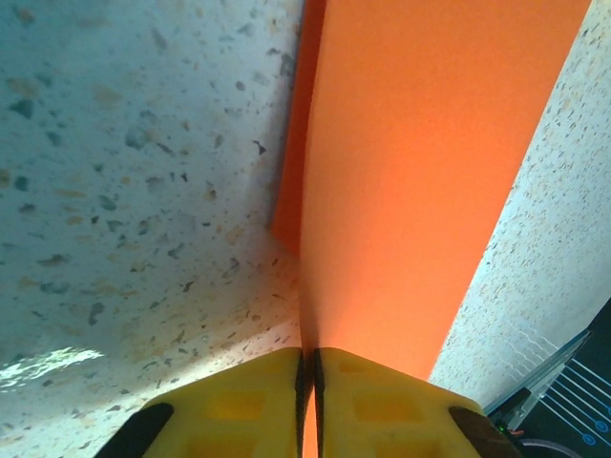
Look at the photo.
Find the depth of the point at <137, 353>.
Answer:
Its depth is about 7.9 cm.
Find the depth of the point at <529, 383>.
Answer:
Its depth is about 48.4 cm.
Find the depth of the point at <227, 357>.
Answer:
Its depth is about 9.7 cm.
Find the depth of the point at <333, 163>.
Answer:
Its depth is about 8.0 cm.
